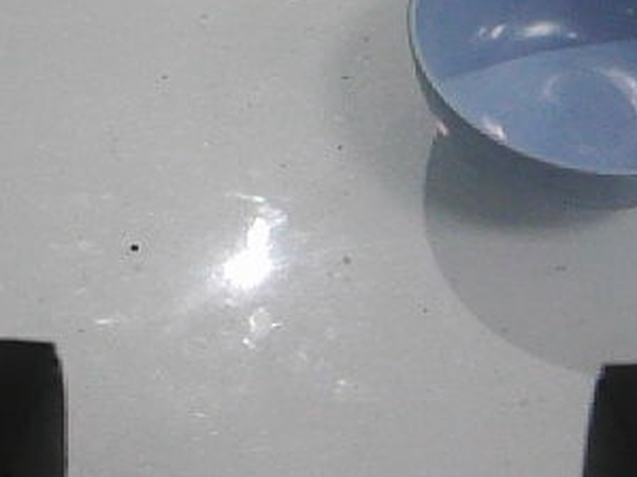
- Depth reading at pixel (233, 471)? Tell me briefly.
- The camera is 0.339 meters from pixel (233, 471).
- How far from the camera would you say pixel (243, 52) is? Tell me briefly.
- Close to 0.440 meters.
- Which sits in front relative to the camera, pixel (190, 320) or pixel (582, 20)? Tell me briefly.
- Pixel (190, 320) is closer.
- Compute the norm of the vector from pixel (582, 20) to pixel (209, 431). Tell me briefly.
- I get 0.226 meters.
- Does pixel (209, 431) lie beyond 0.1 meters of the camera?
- Yes.
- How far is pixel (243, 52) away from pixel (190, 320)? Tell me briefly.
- They're about 0.129 meters apart.
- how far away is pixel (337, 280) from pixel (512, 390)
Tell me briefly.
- About 0.073 meters apart.
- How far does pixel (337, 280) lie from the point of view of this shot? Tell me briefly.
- Looks like 0.377 meters.
